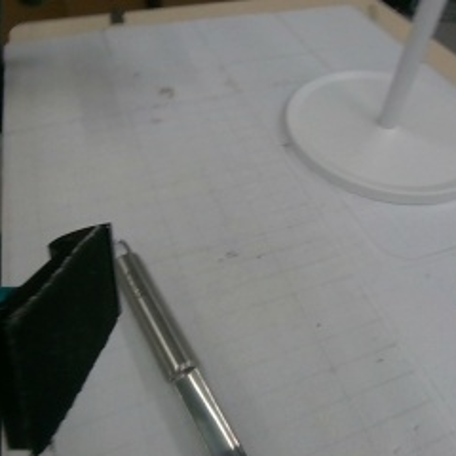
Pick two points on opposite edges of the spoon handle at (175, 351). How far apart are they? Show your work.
Real size ≈ 1.9 cm
Opposite edges: (158, 360), (187, 345)
Apparent size = √((187 − 158)² + (360 − 345)²) = 33 px
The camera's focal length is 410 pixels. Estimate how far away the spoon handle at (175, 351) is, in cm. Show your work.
Depth = focal length × real size ÷ apparent size = 410 × 1.9 ÷ 33 = 23.6 cm
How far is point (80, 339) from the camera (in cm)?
8.0
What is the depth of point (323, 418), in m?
0.237
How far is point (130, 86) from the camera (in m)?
0.467
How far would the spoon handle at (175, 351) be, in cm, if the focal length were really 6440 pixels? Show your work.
Depth = focal length × real size ÷ apparent size = 6440 × 1.9 ÷ 33 = 370.8 cm
